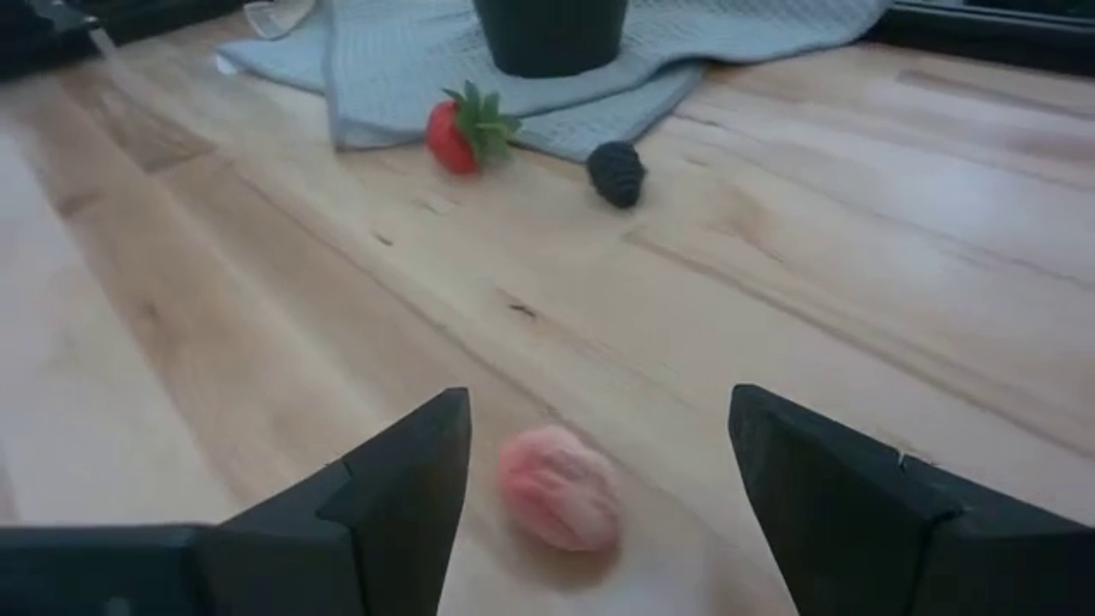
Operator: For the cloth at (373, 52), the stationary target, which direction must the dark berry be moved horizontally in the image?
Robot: left
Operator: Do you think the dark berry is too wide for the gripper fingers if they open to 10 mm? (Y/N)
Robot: Y
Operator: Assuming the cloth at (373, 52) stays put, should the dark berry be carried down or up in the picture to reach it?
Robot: up
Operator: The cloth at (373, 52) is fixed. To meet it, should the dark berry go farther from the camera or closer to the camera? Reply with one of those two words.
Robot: farther
